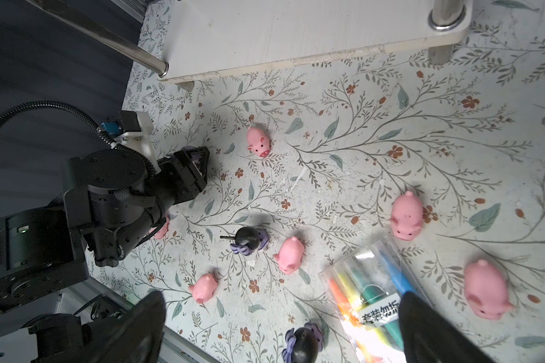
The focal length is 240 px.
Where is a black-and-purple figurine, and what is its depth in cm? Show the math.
Pixel: (302, 340)
Endpoints: (283, 350), (316, 357)
Size in the image = √((316 − 283)² + (357 − 350)²) = 34 px
True size ≈ 3.6 cm
Depth = focal length × true size ÷ size in the image = 240 × 3.6 ÷ 34 = 25.4 cm
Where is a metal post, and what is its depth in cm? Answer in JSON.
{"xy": [78, 21], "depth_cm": 34.4}
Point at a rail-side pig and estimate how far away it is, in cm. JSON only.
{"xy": [487, 294], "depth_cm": 20.8}
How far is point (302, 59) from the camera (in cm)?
31.0
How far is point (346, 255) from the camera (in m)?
0.288
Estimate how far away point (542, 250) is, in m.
0.214
